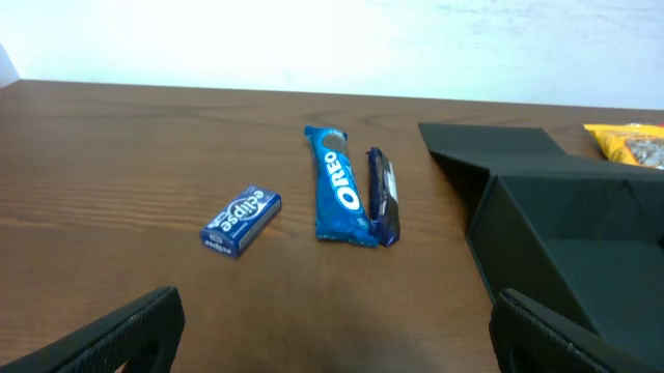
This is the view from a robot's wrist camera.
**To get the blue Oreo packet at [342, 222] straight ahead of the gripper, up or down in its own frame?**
Down

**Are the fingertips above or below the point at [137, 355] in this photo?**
Above

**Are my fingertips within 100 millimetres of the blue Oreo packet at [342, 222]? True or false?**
False

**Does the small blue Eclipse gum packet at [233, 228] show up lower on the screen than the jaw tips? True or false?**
False

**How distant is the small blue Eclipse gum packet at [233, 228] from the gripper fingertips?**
221 millimetres

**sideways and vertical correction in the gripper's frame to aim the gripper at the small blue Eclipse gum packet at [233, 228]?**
Left: 89 millimetres; down: 92 millimetres

